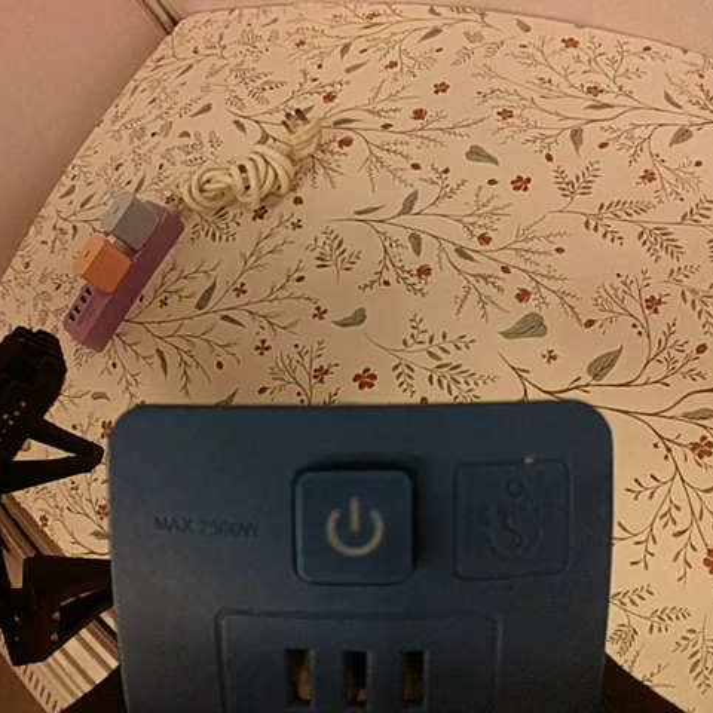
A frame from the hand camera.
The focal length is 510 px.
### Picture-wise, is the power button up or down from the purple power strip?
down

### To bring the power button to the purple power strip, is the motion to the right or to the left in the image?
left

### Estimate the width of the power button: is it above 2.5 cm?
no

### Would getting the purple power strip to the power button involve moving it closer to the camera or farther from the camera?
closer

